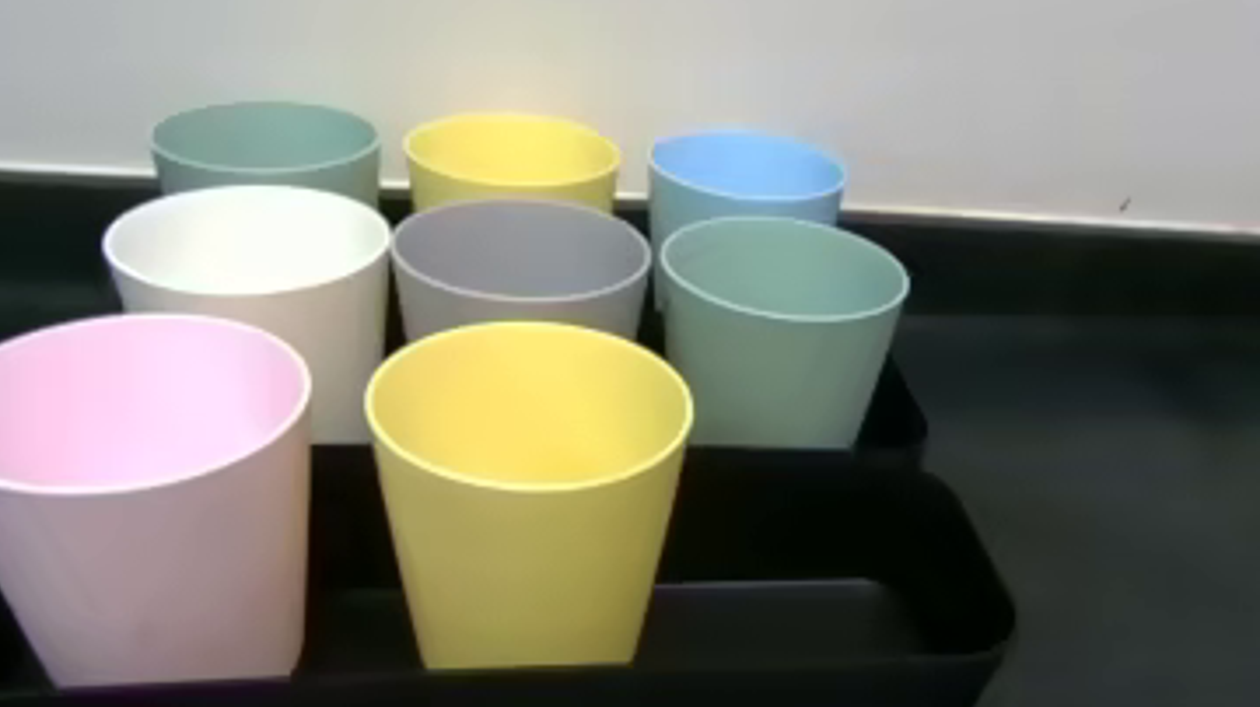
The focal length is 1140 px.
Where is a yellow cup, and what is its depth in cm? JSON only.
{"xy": [526, 411], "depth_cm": 28.8}
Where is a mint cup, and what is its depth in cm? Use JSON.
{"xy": [813, 334], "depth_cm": 31.8}
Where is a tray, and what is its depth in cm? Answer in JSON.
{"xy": [831, 617], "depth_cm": 34.2}
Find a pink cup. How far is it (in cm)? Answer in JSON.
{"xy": [113, 428], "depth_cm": 26.7}
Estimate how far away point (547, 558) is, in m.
0.241
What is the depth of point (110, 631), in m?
0.243
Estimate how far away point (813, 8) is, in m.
0.447
